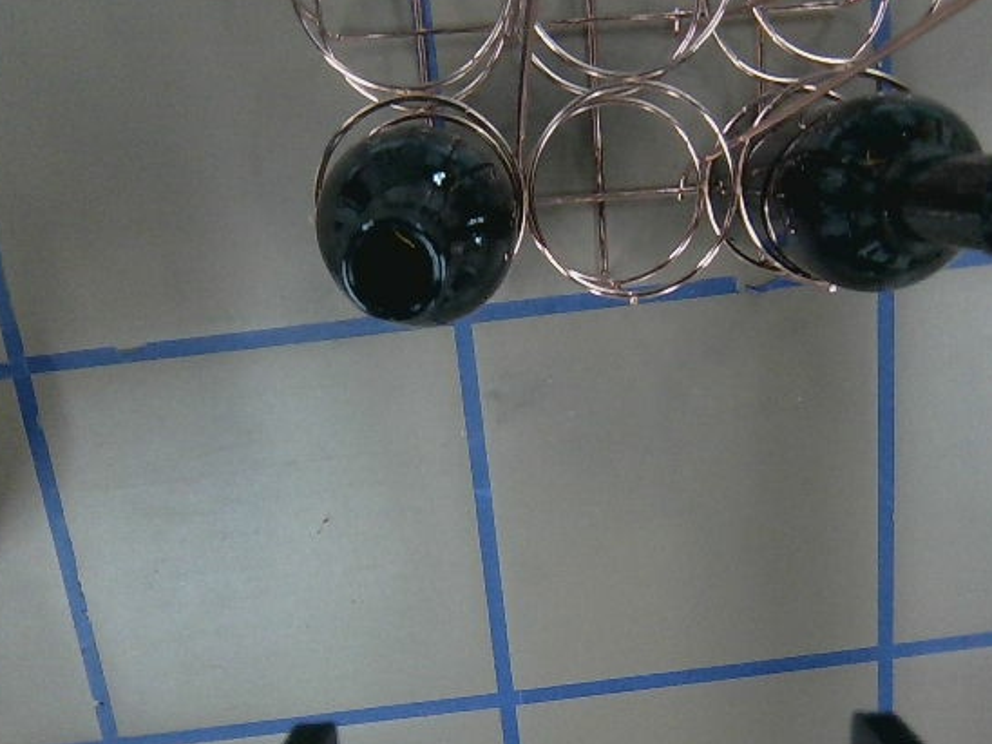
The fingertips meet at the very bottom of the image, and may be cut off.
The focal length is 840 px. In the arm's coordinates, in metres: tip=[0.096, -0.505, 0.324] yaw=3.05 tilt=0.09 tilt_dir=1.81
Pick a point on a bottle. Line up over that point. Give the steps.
Bottle: at (428, 185)
Spot straight below the gripper: (532, 426)
Gap right in the picture: about -0.039 m
Gap up in the picture: about 0.115 m
Picture right, in the arm's axes = (cos(yaw), sin(yaw)) = (cos(3.05), sin(3.05)) = (-0.996, 0.091)
Picture up, in the arm's axes = (-sin(yaw), cos(yaw)) = (-0.091, -0.996)
Move = gap right * picture right + gap up * picture up = -0.039 * (-0.996, 0.091) + 0.115 * (-0.091, -0.996) = (0.028, -0.118) m
Target = tip + move = (0.096, -0.505) + (0.028, -0.118) = (0.124, -0.623) m
Distance to move = sqrt(0.028^2 + (-0.118)^2) = 0.121 m
Lined up to begin with (within 0.02 m)? 0.121 >= 0.02, so no
